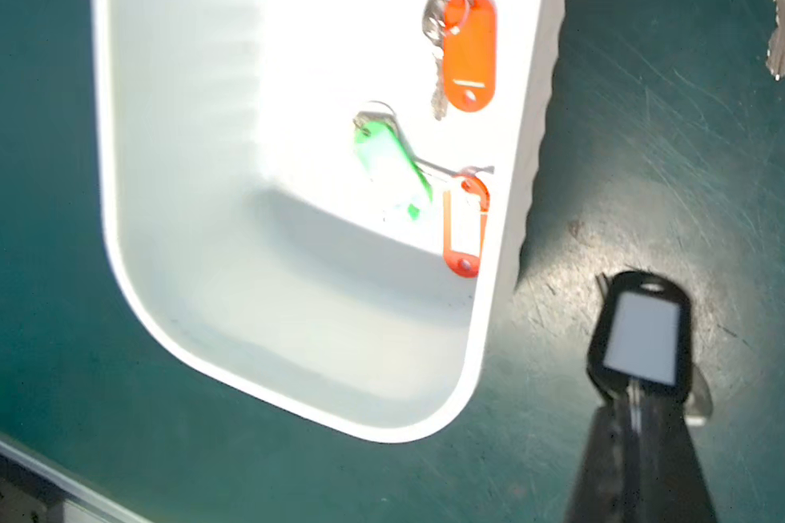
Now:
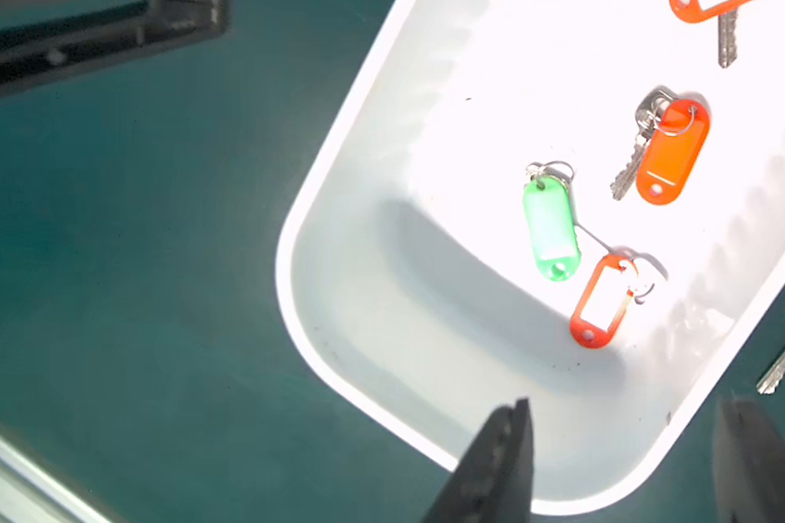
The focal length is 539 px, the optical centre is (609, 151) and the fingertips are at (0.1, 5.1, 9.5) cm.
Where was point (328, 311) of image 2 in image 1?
[188, 303]
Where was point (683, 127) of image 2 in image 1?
[463, 23]
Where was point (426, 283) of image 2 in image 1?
[311, 259]
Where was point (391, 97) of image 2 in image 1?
[161, 91]
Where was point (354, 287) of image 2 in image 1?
[227, 279]
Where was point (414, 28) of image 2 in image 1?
[136, 16]
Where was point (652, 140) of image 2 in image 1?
[444, 48]
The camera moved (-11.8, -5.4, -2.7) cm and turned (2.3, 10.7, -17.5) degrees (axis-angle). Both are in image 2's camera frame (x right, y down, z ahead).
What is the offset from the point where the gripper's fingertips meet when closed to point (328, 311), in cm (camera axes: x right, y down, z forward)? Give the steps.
In image 1: (188, 303)
Lens distortion: small
With the camera's turn undone = (188, 303) rotated by (-2.3, -10.7, 17.5) degrees = (-47, 179)
Parallax in x = -47 − 328 = -375 px
Pixels from centre = -47 − 609 = -656 px
Depth = (focal length × move right − pixels from centre × move ahead) ÷ parallax = (539 × (-11.8) − (-656) × (-2.7)) ÷ (-375) = (-6360.2 − 1771.2) ÷ (-375) = -8131.4 ÷ (-375) = 21.7 cm
Right of the camera ≈ -11.3 cm
Down from the camera ≈ 6.0 cm
From the fingertips = (right, down, depth) − fingertips = (-11.3, 6.0, 21.7) − (0.1, 5.1, 9.5) = (-11.4, 0.9, 12.2) cm
Between the fingers? no
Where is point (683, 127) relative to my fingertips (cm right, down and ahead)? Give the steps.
In image 1: (463, 23)
Lens distortion: small
With the camera's turn undone = (463, 23) rotated by (-2.3, -10.7, 17.5) degrees = (398, -18)
Parallax in x = 398 − 683 = -285 px
Pixels from centre = 398 − 609 = -211 px
Depth = (focal length × move right − pixels from centre × move ahead) ÷ parallax = (539 × (-11.8) − (-211) × (-2.7)) ÷ (-285) = (-6360.2 − 569.7) ÷ (-285) = -6929.9 ÷ (-285) = 24.3 cm
Right of the camera = (x − centre x) × depth ÷ focal length = (683 − 609) × 24.3 ÷ 539 = 3.3 cm
Down from the camera = (y − centre y) × depth ÷ focal length = (127 − 151) × 24.3 ÷ 539 = -1.1 cm
From the fingertips = (right, down, depth) − fingertips = (3.3, -1.1, 24.3) − (0.1, 5.1, 9.5) = (3.2, -6.2, 14.8) cm
Between the fingers? no
